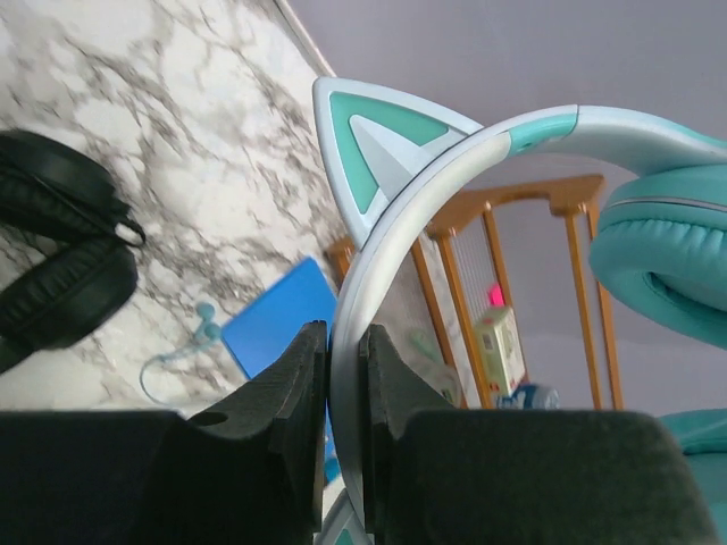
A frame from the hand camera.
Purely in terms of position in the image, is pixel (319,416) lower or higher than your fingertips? lower
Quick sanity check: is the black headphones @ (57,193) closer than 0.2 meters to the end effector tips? no
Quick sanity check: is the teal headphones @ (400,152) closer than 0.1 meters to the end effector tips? yes
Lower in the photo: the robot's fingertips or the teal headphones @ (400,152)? the robot's fingertips
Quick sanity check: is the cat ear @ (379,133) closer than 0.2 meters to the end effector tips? yes
